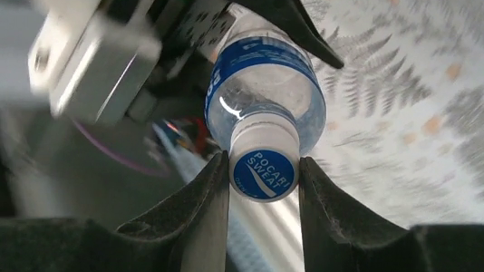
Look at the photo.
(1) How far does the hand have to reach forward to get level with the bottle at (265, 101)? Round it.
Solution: 0.04 meters
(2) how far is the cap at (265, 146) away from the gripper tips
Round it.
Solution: 0.01 meters
